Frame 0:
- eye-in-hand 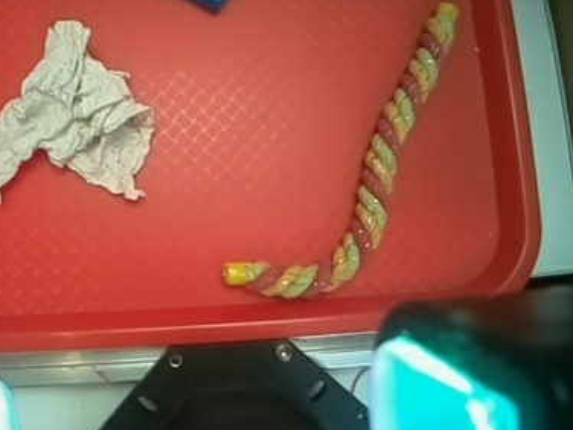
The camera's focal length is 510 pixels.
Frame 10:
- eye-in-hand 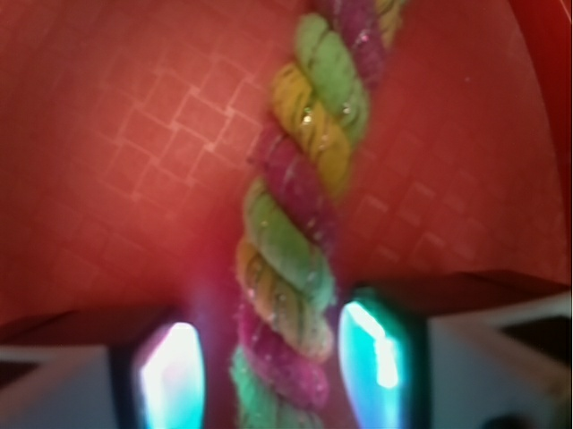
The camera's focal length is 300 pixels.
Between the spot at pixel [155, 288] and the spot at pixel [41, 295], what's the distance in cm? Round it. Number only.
3

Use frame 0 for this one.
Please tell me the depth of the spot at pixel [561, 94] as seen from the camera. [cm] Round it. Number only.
35

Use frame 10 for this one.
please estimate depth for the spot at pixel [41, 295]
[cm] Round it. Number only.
6

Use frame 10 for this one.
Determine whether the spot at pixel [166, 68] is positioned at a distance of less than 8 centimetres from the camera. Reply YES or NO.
YES

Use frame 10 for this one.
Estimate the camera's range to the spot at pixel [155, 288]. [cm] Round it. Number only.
7

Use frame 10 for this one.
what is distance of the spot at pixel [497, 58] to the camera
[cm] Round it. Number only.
7

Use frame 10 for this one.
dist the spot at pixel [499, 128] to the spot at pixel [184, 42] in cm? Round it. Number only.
8

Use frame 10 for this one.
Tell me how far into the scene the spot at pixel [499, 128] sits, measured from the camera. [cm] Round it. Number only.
7

